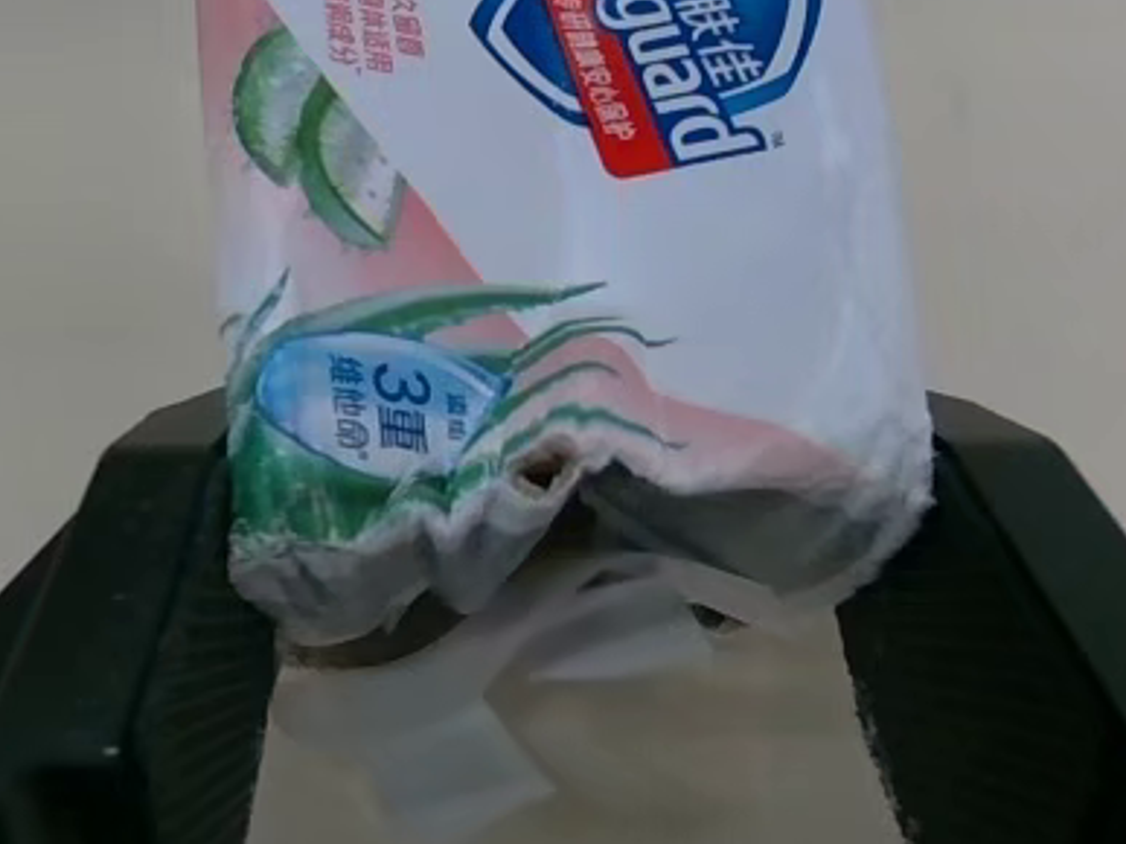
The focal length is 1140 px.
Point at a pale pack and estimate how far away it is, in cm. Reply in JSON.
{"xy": [563, 237], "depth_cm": 8.0}
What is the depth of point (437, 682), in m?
0.087
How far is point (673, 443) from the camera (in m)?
0.070
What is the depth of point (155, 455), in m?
0.075
